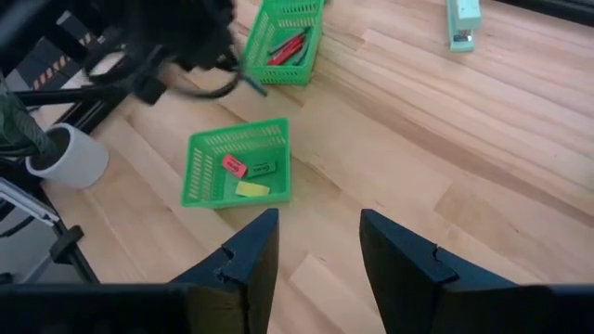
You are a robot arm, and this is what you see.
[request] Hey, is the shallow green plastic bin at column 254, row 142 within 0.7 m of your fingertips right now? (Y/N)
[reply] Y
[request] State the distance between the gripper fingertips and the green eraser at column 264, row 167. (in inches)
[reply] That's about 14 in.
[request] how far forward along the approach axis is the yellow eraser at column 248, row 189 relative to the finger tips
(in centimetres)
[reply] Close to 30 cm.
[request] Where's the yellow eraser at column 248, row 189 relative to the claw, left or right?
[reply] My answer: left.
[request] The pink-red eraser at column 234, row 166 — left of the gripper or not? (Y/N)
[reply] Y
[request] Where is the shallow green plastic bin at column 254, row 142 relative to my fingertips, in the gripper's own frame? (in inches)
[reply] It's 3 in to the left, 3 in down and 14 in forward.
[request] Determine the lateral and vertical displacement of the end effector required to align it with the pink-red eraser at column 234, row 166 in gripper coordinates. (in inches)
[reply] To center the pink-red eraser at column 234, row 166 on the tool axis, the gripper moves 4 in to the left and 4 in down.
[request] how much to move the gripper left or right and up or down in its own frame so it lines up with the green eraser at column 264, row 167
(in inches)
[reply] To center the green eraser at column 264, row 167 on the tool axis, the gripper moves 2 in to the left and 4 in down.
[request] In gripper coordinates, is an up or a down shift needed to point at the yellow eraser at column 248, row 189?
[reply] In the end effector's frame, the vertical direction toward the yellow eraser at column 248, row 189 is down.
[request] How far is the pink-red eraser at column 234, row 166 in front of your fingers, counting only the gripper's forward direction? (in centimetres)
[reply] Close to 34 cm.
